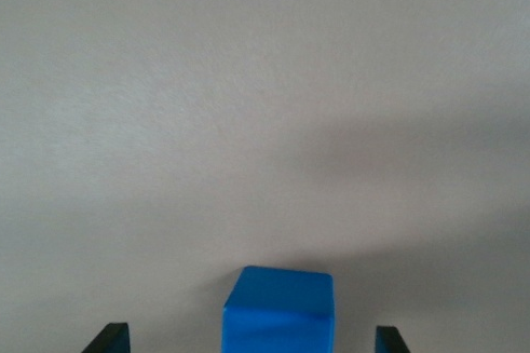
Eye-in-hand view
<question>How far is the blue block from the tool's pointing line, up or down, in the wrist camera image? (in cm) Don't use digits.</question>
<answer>One centimetre down.</answer>
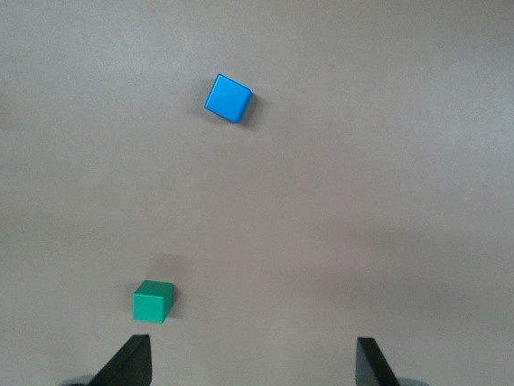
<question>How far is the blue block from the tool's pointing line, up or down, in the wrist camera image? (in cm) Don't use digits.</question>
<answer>Eighteen centimetres up.</answer>
